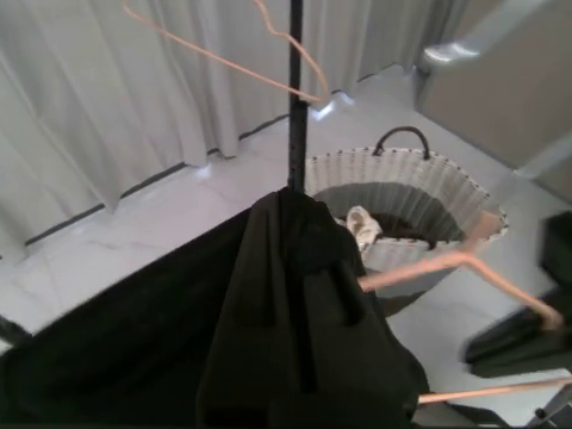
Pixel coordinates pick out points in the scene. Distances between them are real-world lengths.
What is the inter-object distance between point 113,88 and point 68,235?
0.609 metres

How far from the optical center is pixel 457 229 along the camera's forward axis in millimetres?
1137

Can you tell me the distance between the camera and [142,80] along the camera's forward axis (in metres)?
1.325

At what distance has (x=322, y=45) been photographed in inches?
64.50

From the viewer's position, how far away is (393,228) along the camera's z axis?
4.353 feet

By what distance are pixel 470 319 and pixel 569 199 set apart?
682 millimetres

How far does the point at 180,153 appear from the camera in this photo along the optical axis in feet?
5.327

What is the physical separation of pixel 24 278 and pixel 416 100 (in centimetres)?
187.8

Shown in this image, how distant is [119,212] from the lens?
60.11 inches

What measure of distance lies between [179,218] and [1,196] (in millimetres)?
630

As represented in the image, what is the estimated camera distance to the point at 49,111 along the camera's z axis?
1182 millimetres

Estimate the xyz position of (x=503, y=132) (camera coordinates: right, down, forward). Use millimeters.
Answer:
(869, -328, 1641)

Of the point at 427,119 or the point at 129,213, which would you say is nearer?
the point at 129,213

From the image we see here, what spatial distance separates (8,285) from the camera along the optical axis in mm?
1326

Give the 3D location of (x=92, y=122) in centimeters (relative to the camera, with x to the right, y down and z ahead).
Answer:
(-68.4, -32.7, 130.8)

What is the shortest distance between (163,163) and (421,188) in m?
1.022

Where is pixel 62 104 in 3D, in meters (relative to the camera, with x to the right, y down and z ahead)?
(-0.729, -0.361, 1.199)

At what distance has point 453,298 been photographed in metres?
1.329

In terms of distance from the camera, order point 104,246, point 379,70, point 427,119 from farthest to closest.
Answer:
point 379,70 > point 427,119 > point 104,246

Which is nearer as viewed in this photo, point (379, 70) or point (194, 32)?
point (194, 32)

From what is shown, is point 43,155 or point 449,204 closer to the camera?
point 449,204

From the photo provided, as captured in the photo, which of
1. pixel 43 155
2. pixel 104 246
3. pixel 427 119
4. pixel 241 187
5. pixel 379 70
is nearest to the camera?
pixel 43 155

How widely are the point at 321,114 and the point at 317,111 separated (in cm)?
2.6
